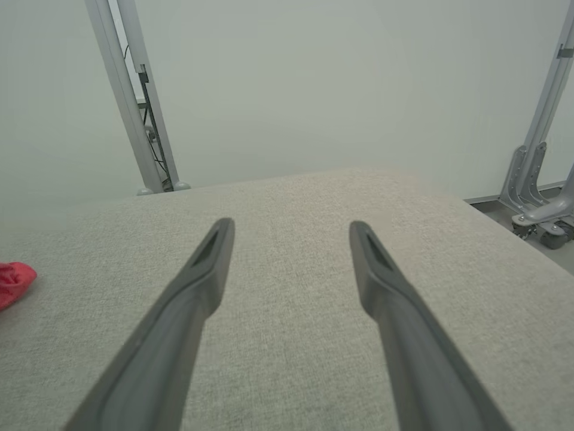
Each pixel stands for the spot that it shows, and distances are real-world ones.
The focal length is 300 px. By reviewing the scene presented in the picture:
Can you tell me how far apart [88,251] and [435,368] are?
0.307m

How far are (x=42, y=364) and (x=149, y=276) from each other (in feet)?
0.278

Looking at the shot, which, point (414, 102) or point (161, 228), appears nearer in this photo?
point (161, 228)

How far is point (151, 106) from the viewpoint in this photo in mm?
607

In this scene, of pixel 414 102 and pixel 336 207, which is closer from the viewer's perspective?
pixel 336 207

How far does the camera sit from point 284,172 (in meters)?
0.726

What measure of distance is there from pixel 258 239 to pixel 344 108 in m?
0.504

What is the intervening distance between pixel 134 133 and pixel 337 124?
44.7cm

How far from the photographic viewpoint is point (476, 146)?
0.787m

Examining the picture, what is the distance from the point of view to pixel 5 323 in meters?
0.206

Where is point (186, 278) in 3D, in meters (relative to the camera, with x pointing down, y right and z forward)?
(0.017, -0.028, 0.081)

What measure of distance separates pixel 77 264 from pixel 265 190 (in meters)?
0.212

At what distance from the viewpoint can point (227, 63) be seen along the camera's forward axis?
58.6cm

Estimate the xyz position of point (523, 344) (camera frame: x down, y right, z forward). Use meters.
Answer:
(0.081, 0.149, 0.177)

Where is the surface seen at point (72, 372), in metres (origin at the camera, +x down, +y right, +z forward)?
(0.094, -0.128, 0.174)

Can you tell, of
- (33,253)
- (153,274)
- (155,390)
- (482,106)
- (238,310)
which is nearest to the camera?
(155,390)

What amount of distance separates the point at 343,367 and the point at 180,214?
0.238 metres

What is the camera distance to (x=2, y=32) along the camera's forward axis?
1.604 ft

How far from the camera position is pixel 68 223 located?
1.082 feet

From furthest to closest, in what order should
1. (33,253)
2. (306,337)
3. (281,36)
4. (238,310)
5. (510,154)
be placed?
(510,154) > (281,36) > (33,253) > (238,310) > (306,337)

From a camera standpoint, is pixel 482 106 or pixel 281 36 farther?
pixel 482 106

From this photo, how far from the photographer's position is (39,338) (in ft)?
0.639

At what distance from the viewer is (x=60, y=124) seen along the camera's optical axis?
22.79 inches
